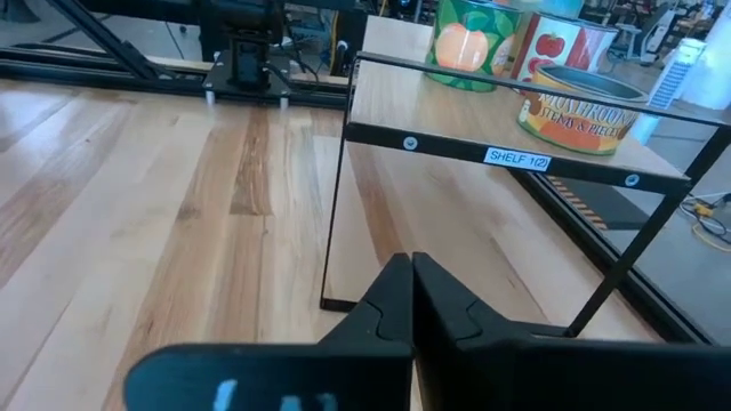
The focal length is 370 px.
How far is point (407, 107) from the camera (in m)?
0.226
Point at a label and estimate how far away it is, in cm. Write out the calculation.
Pixel: (500, 158)
Opposite edges: (485, 154), (548, 165)
Size in the image = √((548 − 485)² + (165 − 154)²) = 64 px
Physical size ≈ 3.7 cm
Depth = focal length × physical size ÷ size in the image = 370 × 3.7 ÷ 64 = 21.4 cm
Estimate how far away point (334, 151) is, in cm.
48.6
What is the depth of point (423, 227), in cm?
38.0
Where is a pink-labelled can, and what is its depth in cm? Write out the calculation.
Pixel: (564, 41)
Opposite edges: (522, 44), (600, 59)
Size in the image = √((600 − 522)² + (59 − 44)²) = 79 px
Physical size ≈ 5.7 cm
Depth = focal length × physical size ÷ size in the image = 370 × 5.7 ÷ 79 = 26.7 cm
